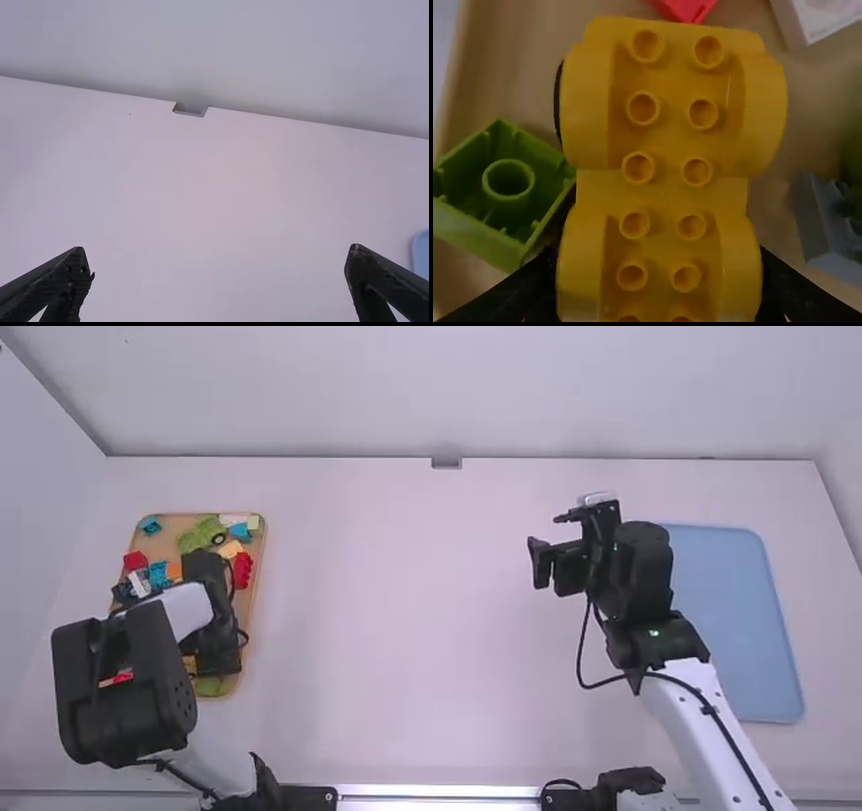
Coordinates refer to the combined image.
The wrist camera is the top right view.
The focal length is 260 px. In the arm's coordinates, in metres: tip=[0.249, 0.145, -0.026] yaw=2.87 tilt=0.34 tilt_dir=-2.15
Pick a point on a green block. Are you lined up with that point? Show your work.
Green block: at (474, 235)
Going straight down, the gripper lands at: (654, 258)
Error right in the picture ~ -0.053 m
Error up in the picture ~ 0.018 m
Picture right, in the arm's axes = (cos(yaw), sin(yaw)) = (cos(2.87), sin(2.87)) = (-0.963, 0.268)
Picture up, in the arm's axes = (-sin(yaw), cos(yaw)) = (-0.268, -0.963)
Move = error right * picture right + error up * picture up = -0.053 * (-0.963, 0.268) + 0.018 * (-0.268, -0.963) = (0.046, -0.032) m
New position = tip + move = (0.249, 0.145) + (0.046, -0.032) = (0.295, 0.113) m
Distance to move = sqrt(0.046**2 + (-0.032)**2) = 0.056 m
Lined up (within 0.02 m)? 0.056 >= 0.02, so no
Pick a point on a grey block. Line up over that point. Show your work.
Grey block: at (825, 227)
Going straight down, the gripper lands at: (654, 258)
Error right in the picture ~ 0.051 m
Error up in the picture ~ 0.016 m
Picture right, in the arm's axes = (cos(yaw), sin(yaw)) = (cos(2.87), sin(2.87)) = (-0.963, 0.268)
Picture up, in the arm's axes = (-sin(yaw), cos(yaw)) = (-0.268, -0.963)
Move = error right * picture right + error up * picture up = 0.051 * (-0.963, 0.268) + 0.016 * (-0.268, -0.963) = (-0.053, -0.002) m
New position = tip + move = (0.249, 0.145) + (-0.053, -0.002) = (0.196, 0.143) m
Distance to move = sqrt((-0.053)**2 + (-0.002)**2) = 0.053 m
Already lined up (within 0.02 m)? 0.053 >= 0.02, so no
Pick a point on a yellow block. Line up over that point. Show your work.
Yellow block: at (667, 144)
Going straight down, the gripper lands at: (654, 258)
Error right in the picture ~ 0.001 m
Error up in the picture ~ 0.043 m
Picture right, in the arm's axes = (cos(yaw), sin(yaw)) = (cos(2.87), sin(2.87)) = (-0.963, 0.268)
Picture up, in the arm's axes = (-sin(yaw), cos(yaw)) = (-0.268, -0.963)
Move = error right * picture right + error up * picture up = 0.001 * (-0.963, 0.268) + 0.043 * (-0.268, -0.963) = (-0.012, -0.041) m
New position = tip + move = (0.249, 0.145) + (-0.012, -0.041) = (0.237, 0.104) m
Distance to move = sqrt((-0.012)**2 + (-0.041)**2) = 0.043 m
Already lined up (within 0.02 m)? 0.043 >= 0.02, so no
